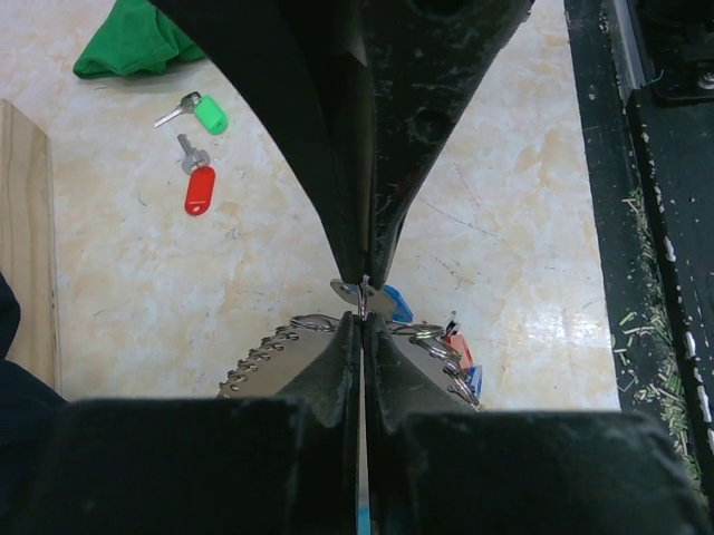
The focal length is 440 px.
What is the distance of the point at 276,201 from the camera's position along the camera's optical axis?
351 mm

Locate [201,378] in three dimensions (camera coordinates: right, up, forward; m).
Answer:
(-0.109, -0.075, 0.294)

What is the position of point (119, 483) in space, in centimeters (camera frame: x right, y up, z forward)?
(-1.7, -1.5, 3.1)

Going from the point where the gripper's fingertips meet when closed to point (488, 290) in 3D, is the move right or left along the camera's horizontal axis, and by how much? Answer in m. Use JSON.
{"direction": "right", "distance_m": 0.082}

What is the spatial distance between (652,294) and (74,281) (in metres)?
0.428

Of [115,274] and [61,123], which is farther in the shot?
[61,123]

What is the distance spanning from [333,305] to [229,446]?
271mm

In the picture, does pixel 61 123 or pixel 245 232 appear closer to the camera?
pixel 245 232

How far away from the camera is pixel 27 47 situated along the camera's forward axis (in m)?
0.511

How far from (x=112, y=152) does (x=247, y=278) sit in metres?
0.208

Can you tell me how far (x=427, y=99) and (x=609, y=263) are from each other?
10.95 inches

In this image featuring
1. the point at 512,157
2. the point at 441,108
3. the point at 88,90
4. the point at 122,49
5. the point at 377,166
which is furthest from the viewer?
the point at 88,90

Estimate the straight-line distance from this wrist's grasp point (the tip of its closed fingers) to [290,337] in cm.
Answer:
3.4

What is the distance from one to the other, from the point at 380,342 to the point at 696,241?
270 millimetres

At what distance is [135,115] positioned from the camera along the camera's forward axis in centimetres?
42.5

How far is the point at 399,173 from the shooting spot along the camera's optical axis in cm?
9.7

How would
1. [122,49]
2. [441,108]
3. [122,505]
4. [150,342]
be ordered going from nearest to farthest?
1. [122,505]
2. [441,108]
3. [150,342]
4. [122,49]

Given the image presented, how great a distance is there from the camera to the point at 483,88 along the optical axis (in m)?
0.369

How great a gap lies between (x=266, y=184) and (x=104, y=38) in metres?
0.268

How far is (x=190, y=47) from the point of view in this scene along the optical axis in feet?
1.396

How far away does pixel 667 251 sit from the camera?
11.06 inches

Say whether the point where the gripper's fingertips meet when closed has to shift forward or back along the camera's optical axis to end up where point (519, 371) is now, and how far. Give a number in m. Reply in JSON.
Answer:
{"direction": "forward", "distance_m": 0.115}

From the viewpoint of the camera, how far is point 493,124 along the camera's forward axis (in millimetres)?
350

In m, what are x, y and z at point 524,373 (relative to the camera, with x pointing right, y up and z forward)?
(0.098, -0.064, 0.263)

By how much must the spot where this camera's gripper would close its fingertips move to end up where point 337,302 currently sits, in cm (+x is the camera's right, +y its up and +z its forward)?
(-1.8, -0.5, 15.4)

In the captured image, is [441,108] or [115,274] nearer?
[441,108]

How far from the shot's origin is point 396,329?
163 millimetres
